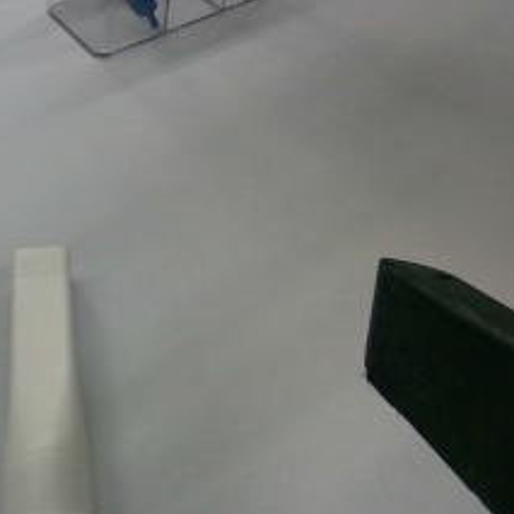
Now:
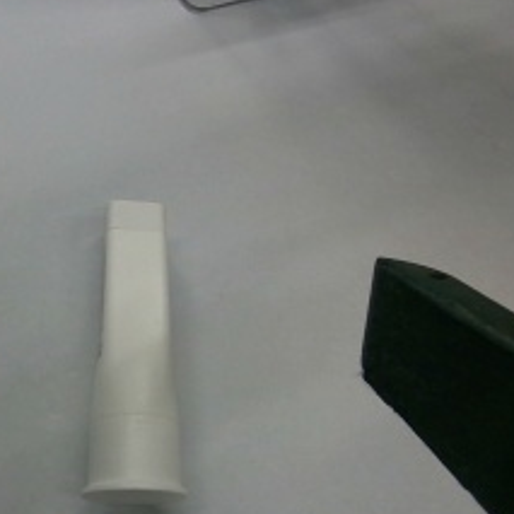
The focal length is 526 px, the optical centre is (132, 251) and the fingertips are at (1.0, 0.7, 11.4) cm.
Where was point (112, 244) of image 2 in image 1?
[16, 292]
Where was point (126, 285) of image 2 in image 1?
[28, 330]
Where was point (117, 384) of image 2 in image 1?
[21, 425]
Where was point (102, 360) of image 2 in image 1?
[10, 403]
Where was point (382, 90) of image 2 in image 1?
[289, 106]
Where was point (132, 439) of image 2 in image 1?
[36, 476]
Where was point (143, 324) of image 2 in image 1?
[46, 365]
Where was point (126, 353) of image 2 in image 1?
[30, 394]
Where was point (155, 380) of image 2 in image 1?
[59, 416]
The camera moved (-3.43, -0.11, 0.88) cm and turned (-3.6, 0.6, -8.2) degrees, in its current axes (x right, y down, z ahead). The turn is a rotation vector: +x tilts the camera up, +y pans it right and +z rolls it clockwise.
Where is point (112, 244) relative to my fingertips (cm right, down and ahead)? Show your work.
Same point in image 1: (16, 292)
Lens distortion: small
Without the rotation = (16, 292) rotated by (3.6, -0.6, 8.2) degrees = (8, 242)
Shift in x = 8 - 112 = -104 px
Pixels from centre = 8 - 132 = -124 px
Depth = (focal length * move right - pixels from centre * move ahead) / shift = (526 * (-3.43) - (-124) * 0.88) / (-104) = (-1804.18 - (-109.12)) / (-104) = -1695.06 / (-104) = 16.3 cm
Right of the camera = (x - centre x) * depth / focal length = (112 - 132) * 16.3 / 526 = -0.6 cm
Down from the camera = (y - centre y) * depth / focal length = (244 - 251) * 16.3 / 526 = -0.2 cm
From the fingertips = (right, down, depth) - fingertips = (-0.6, -0.2, 16.3) - (1.0, 0.7, 11.4) = (-1.6, -0.9, 4.9) cm
Would closing now pinch that exact spot? no
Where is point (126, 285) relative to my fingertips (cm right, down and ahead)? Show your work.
Same point in image 1: (28, 330)
Lens distortion: small
Without the rotation = (28, 330) rotated by (3.6, -0.6, 8.2) degrees = (15, 281)
Shift in x = 15 - 126 = -111 px
Pixels from centre = 15 - 132 = -117 px
Depth = (focal length * move right - pixels from centre * move ahead) / shift = (526 * (-3.43) - (-117) * 0.88) / (-111) = (-1804.18 - (-102.96)) / (-111) = -1701.22 / (-111) = 15.3 cm
Right of the camera = (x - centre x) * depth / focal length = (126 - 132) * 15.3 / 526 = -0.2 cm
Down from the camera = (y - centre y) * depth / focal length = (285 - 251) * 15.3 / 526 = 1.0 cm
From the fingertips = (right, down, depth) - fingertips = (-0.2, 1.0, 15.3) - (1.0, 0.7, 11.4) = (-1.2, 0.3, 3.9) cm
Would closing now pinch that exact spot? no
